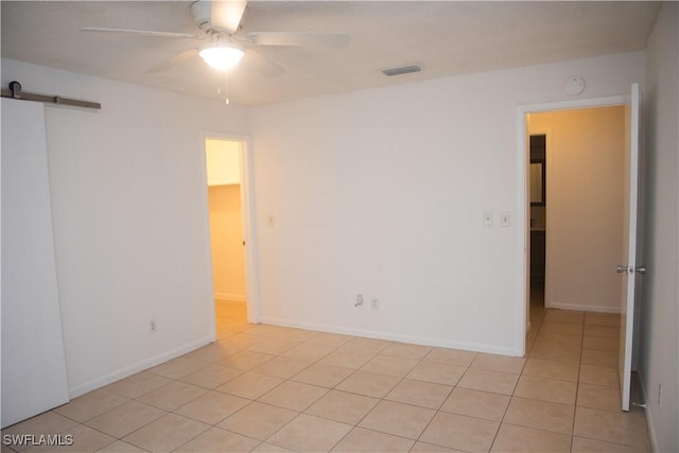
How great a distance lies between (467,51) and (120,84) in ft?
8.85

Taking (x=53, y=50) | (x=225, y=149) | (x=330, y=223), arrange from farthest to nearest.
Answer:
(x=225, y=149) → (x=330, y=223) → (x=53, y=50)

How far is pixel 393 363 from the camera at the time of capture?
3719 millimetres

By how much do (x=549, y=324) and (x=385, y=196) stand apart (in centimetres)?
221

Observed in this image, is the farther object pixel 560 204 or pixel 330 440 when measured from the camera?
pixel 560 204

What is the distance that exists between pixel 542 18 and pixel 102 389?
392cm

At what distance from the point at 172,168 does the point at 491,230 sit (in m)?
2.85

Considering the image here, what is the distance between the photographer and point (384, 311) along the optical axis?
4297mm

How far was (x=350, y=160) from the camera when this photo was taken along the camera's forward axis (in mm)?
4332

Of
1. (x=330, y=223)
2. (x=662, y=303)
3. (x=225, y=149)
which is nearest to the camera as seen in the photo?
(x=662, y=303)

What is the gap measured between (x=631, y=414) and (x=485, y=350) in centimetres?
126

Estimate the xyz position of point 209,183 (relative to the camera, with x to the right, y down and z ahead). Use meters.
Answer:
(-1.67, -0.56, 5.72)

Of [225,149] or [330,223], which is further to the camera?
[225,149]

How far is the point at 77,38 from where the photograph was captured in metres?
2.62

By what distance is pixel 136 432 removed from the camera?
2.76m

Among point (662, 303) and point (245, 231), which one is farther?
point (245, 231)

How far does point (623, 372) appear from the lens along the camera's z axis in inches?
112

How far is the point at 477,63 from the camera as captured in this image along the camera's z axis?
3.42m

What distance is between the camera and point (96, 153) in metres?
3.42

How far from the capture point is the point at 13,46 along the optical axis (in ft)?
8.91

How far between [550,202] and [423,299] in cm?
220

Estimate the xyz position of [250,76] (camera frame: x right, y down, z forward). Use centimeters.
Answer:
(-71, -120, 359)

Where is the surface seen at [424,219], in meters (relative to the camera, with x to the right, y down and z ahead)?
(0.77, -0.07, 4.01)
